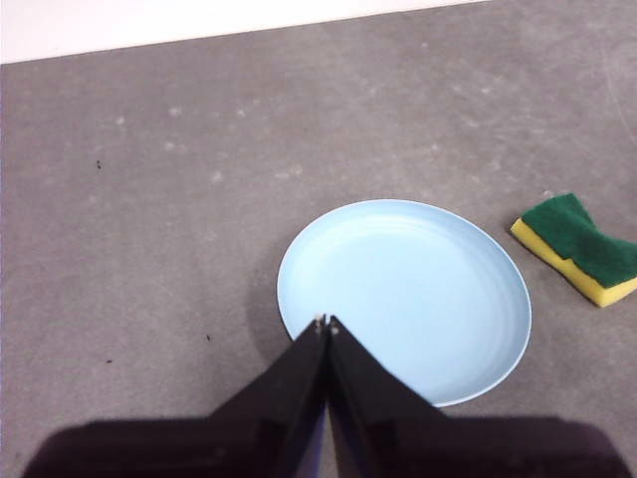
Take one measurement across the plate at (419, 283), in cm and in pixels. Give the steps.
Real size ~ 20.6 cm
Edge pixels: (295, 239), (525, 347)
Apparent size = sqrt((525 - 295)**2 + (347 - 239)**2) = 254 px
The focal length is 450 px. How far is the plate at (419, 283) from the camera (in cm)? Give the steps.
Depth = focal length * real size / apparent size = 450 * 20.6 / 254 = 36.5 cm
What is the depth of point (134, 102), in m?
0.589
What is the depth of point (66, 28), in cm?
64.3
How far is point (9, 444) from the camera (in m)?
0.303
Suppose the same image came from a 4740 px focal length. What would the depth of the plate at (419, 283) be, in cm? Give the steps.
Depth = focal length * real size / apparent size = 4740 * 20.6 / 254 = 384.4 cm
